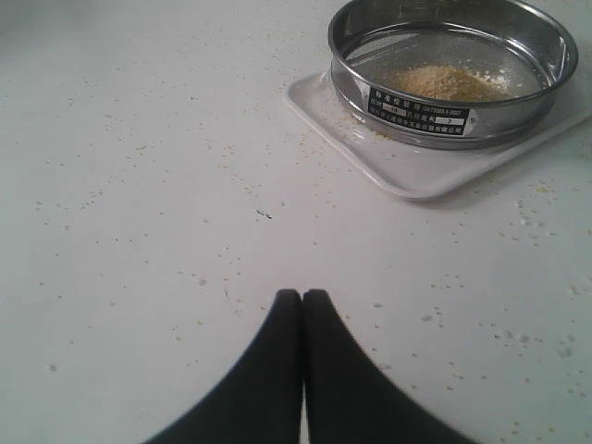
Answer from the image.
Operator: Describe the move, relative to the hand, that would put the fingertips at the small dark label near x=405, y=113. Measure in centimetres.
Robot: 8.1 centimetres to the right, 1.4 centimetres up and 24.2 centimetres forward in the hand's frame.
Operator: Describe the move, relative to the hand, that would put the fingertips at the sieve near x=504, y=41. Measure in centimetres.
Robot: 20.0 centimetres to the right, 6.1 centimetres up and 36.6 centimetres forward in the hand's frame.
Operator: What's the approach-axis offset to the white tray near x=410, y=171 from the fingertips, in centimetres?
Robot: 23.0 centimetres in the pointing direction.
Operator: I'm aiming for the white tray near x=410, y=171: left or right from here?
Robot: Right.
